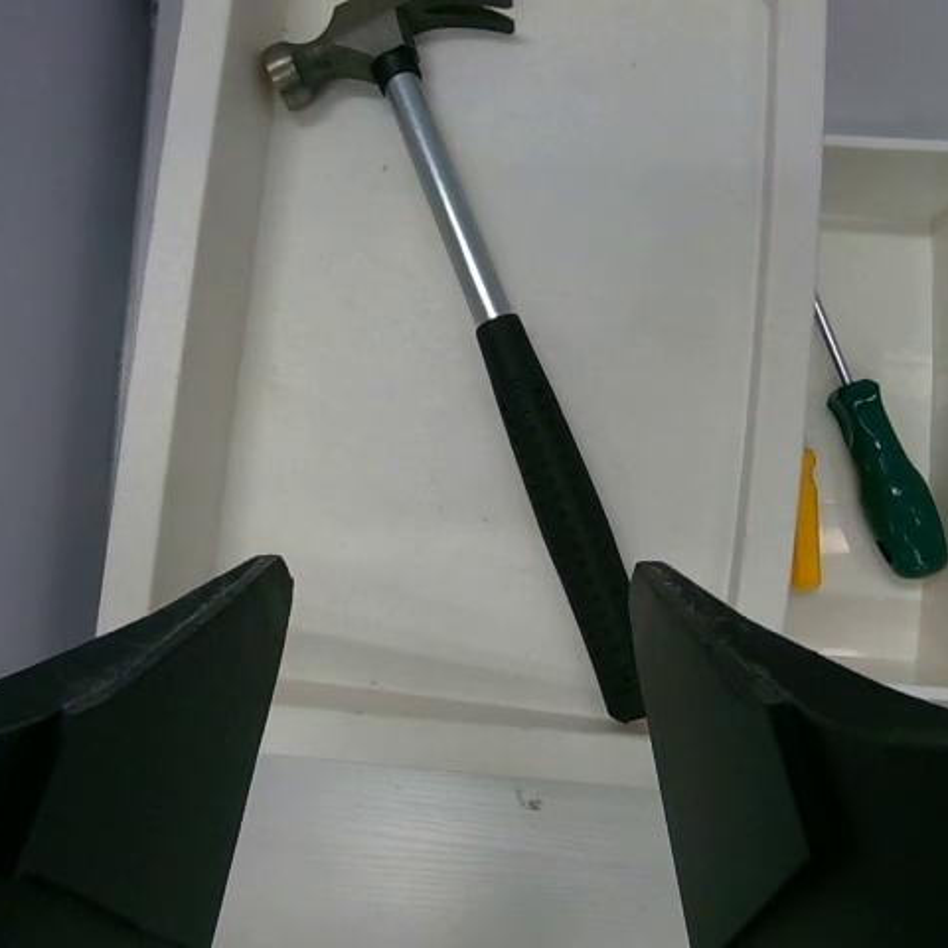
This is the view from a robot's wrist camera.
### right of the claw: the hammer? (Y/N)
N

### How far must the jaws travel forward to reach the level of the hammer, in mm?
180

